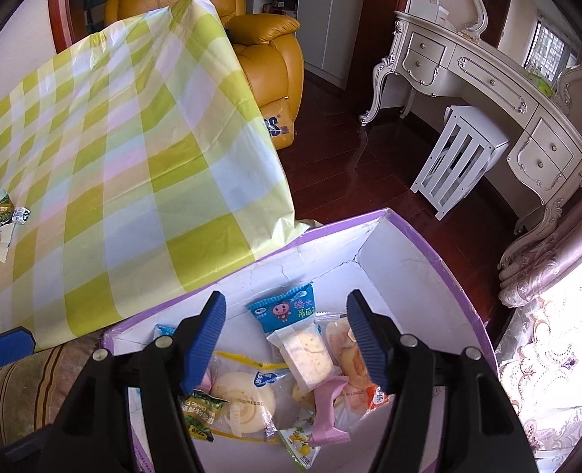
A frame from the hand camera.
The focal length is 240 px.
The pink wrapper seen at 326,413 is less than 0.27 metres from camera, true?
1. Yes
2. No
1. Yes
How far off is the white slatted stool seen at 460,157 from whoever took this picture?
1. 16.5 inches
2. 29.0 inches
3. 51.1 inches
2. 29.0 inches
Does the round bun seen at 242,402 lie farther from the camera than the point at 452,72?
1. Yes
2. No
2. No
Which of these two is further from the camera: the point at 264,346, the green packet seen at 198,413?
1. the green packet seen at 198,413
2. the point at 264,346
2. the point at 264,346
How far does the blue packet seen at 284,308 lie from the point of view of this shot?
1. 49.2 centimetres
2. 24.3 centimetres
2. 24.3 centimetres
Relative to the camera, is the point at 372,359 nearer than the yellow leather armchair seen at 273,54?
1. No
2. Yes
2. Yes
